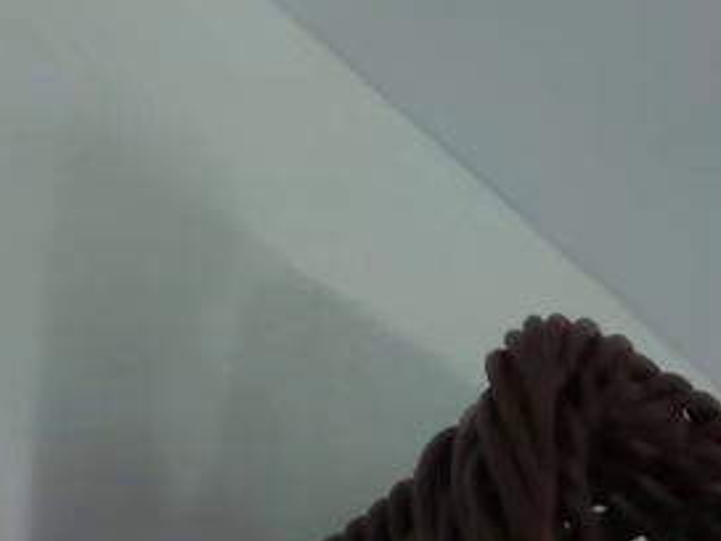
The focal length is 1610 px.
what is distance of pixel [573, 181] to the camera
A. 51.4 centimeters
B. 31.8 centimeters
A.
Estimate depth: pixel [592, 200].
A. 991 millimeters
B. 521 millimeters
B.
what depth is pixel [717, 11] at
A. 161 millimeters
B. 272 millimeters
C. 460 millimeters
C.
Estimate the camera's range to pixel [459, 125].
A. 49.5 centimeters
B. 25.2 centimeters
A.
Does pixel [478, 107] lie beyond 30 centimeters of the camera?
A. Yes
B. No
A.
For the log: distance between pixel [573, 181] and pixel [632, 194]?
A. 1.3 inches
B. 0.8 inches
B.
